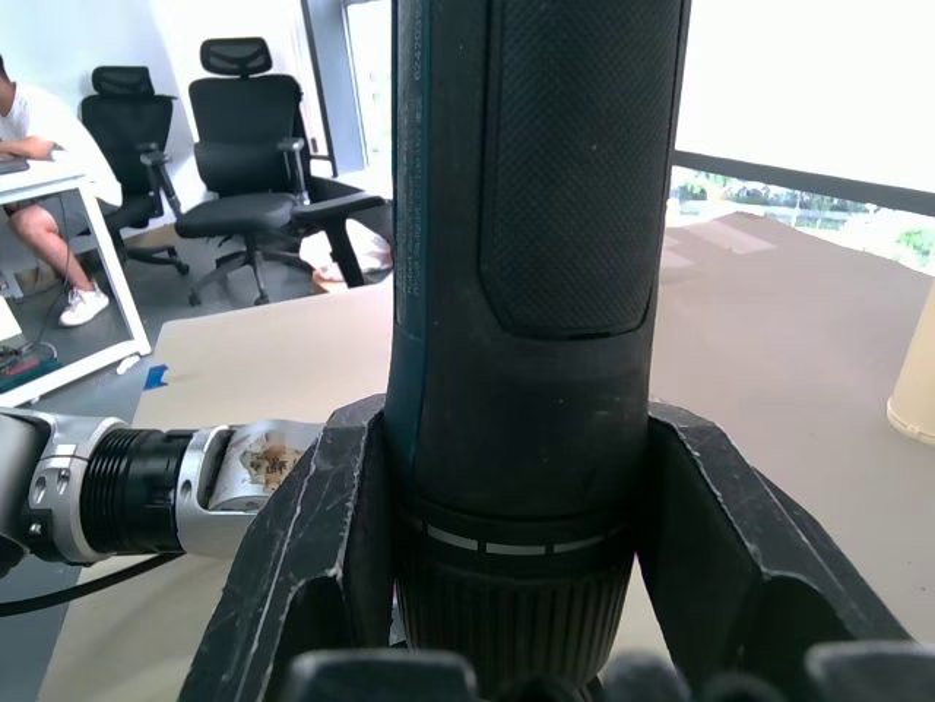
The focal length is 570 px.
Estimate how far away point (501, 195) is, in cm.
6.2
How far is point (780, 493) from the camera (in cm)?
6.4
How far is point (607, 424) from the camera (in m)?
0.072
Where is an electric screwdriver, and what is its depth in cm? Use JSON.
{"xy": [536, 106], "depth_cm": 6.0}
